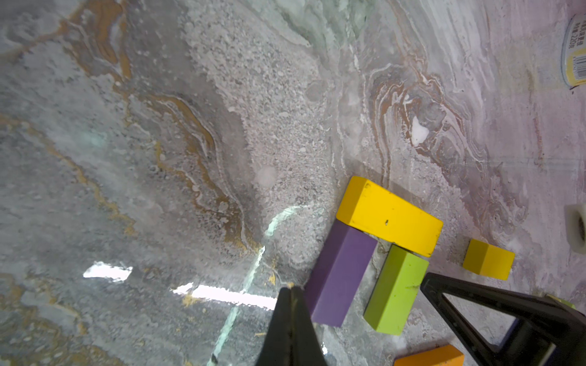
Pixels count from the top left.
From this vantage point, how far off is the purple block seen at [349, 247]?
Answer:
5.1 inches
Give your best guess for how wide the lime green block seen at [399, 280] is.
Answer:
1.3 inches
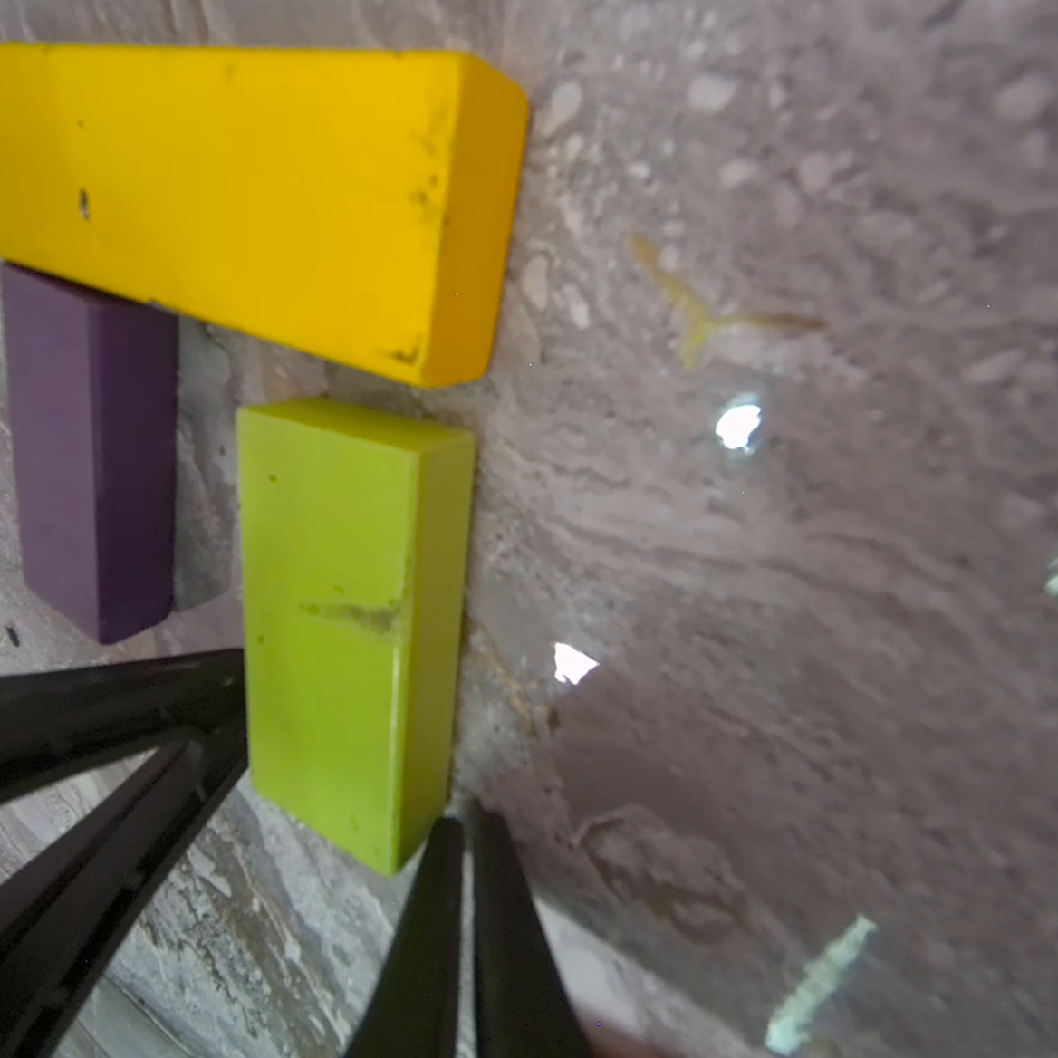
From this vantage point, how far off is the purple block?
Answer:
3.7 inches
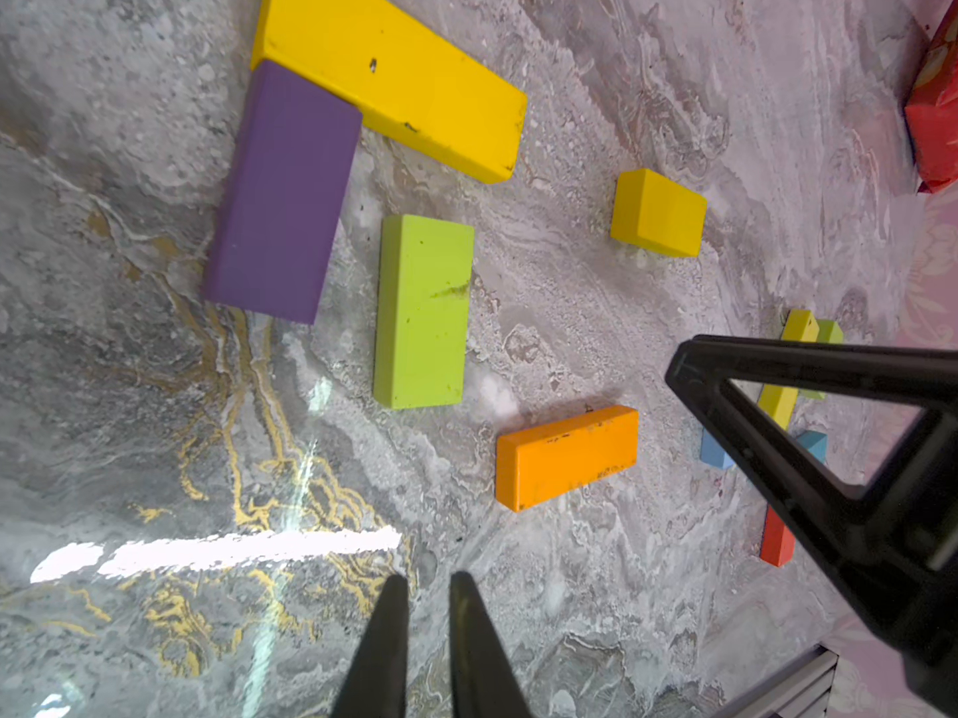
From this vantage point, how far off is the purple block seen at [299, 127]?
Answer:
4.7 inches
